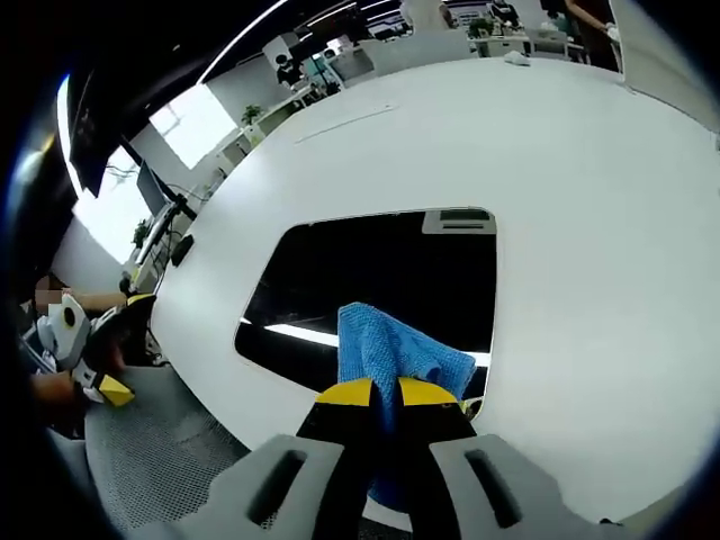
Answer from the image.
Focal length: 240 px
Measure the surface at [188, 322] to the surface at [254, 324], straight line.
198 millimeters
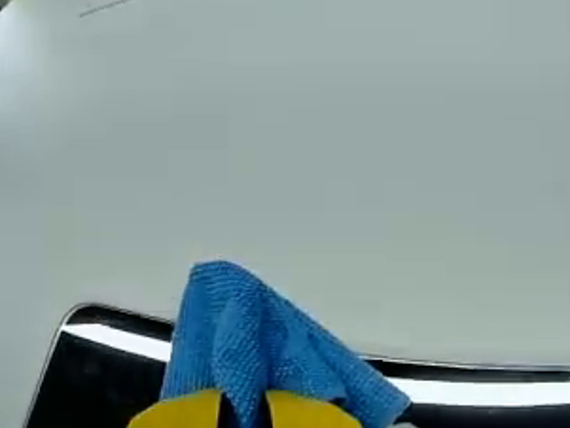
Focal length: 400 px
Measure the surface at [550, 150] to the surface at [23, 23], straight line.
708 millimeters
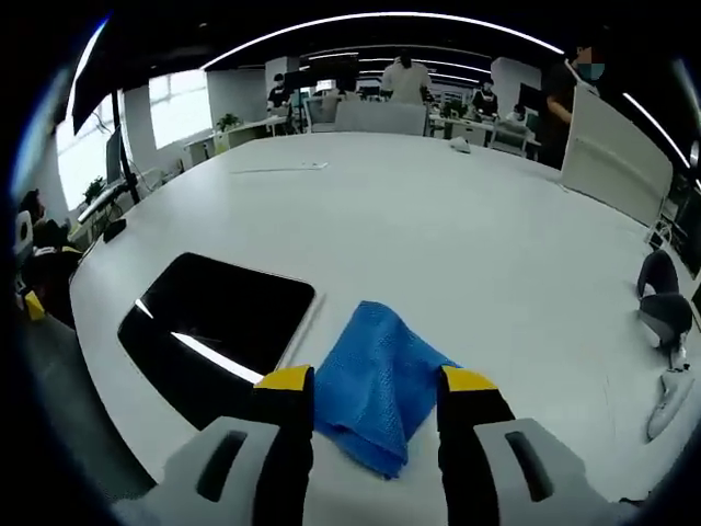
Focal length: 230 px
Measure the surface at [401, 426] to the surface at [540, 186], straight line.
741 millimeters
